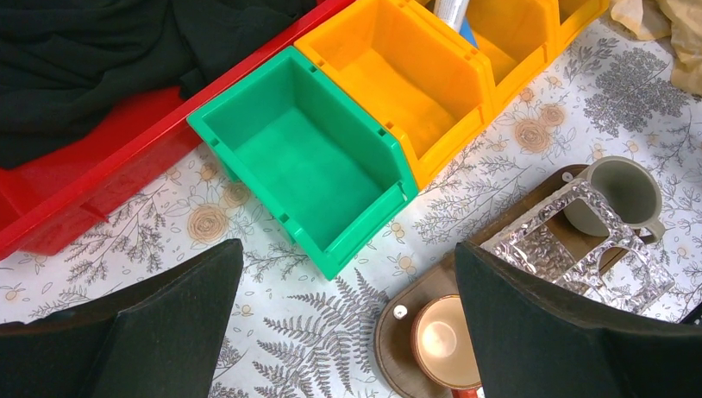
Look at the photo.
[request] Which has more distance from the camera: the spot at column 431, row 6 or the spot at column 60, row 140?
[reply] the spot at column 431, row 6
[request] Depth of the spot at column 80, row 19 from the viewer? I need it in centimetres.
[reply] 33.7 centimeters
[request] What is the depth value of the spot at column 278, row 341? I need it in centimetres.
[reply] 33.3 centimeters
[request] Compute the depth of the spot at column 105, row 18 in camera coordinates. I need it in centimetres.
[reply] 34.9 centimeters
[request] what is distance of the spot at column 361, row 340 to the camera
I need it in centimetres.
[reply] 33.6 centimeters
